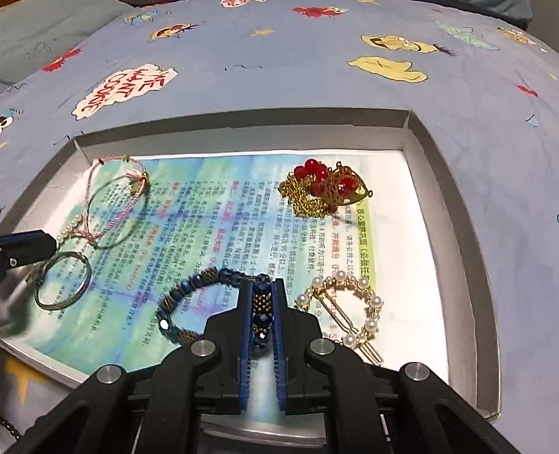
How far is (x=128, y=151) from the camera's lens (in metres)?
0.234

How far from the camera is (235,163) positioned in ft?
0.713

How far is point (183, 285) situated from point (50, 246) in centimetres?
10.5

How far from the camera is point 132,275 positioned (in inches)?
6.31

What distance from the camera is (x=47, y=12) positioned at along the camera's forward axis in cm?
59.6

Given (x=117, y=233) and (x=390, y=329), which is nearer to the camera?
(x=390, y=329)

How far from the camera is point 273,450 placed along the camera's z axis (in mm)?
98

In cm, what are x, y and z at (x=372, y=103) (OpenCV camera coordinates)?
(9.1, -11.7, 26.4)

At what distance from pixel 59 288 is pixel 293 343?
163 mm

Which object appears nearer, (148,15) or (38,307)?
(38,307)

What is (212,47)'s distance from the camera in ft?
1.401

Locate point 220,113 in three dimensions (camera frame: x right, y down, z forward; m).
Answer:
(-0.043, -0.083, 0.207)

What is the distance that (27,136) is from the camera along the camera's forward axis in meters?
0.314

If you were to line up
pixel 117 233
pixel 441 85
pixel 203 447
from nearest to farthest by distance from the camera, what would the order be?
pixel 203 447 < pixel 117 233 < pixel 441 85

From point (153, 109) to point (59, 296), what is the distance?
23.5 cm

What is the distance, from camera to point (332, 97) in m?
0.275

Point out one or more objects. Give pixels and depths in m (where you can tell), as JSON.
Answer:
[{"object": "dark blue beaded bracelet", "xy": [184, 291]}, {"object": "pillow", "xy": [32, 32], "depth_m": 0.539}, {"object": "round pearl clip", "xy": [348, 312], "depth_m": 0.136}]

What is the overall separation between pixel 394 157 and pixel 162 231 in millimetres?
168
